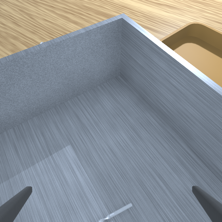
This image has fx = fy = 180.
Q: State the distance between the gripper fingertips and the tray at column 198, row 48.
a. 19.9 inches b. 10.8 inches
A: b.
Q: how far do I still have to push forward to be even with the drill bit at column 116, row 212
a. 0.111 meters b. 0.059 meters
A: b.
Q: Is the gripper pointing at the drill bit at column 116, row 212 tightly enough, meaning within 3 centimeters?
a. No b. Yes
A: a.
